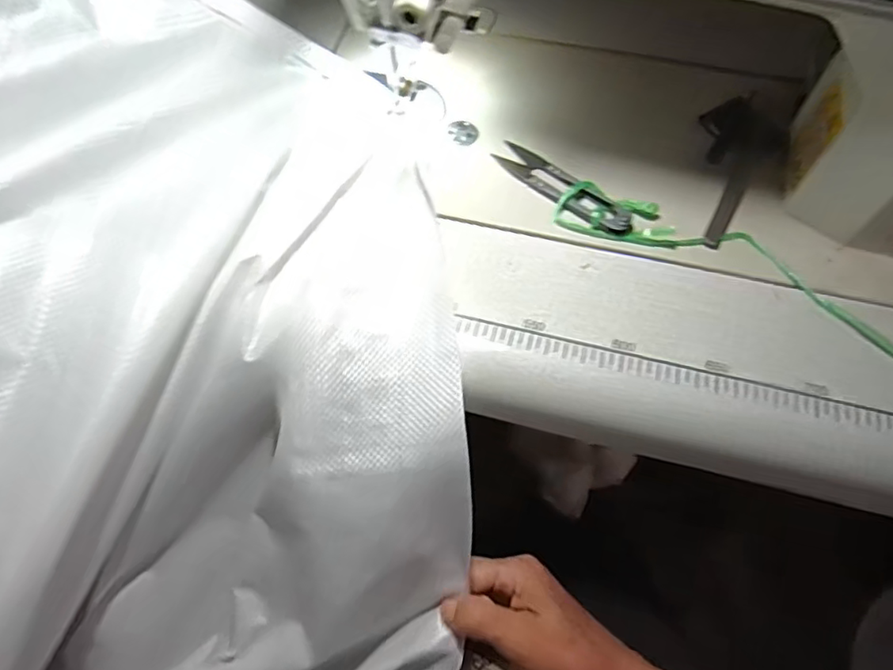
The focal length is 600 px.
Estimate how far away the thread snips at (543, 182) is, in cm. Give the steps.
Edge pixels: (492, 153), (624, 234)
Physical size ≈ 9.7 cm
Apparent size = sqrt((624 - 492)^2 + (234 - 153)^2) = 155 px
Depth = focal length * physical size / apparent size = 600 * 9.7 / 155 = 37.5 cm
